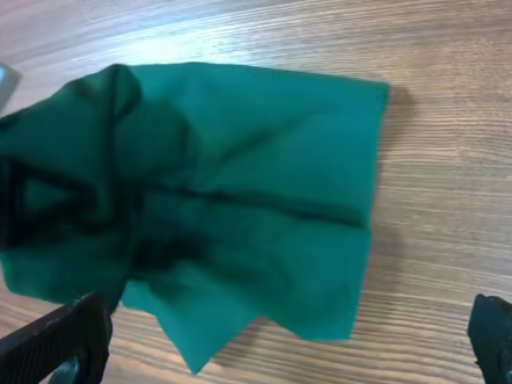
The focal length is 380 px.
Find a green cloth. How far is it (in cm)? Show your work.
Pixel: (221, 152)
Endpoints: (162, 325), (192, 63)
Size in the image = sqrt((192 - 162)^2 + (325 - 63)^2) = 264 px
Physical size: about 28.2 cm
Depth = focal length * physical size / size in the image = 380 * 28.2 / 264 = 40.6 cm
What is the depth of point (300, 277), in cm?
36.4
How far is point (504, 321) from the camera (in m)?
0.081
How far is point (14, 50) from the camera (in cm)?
49.6
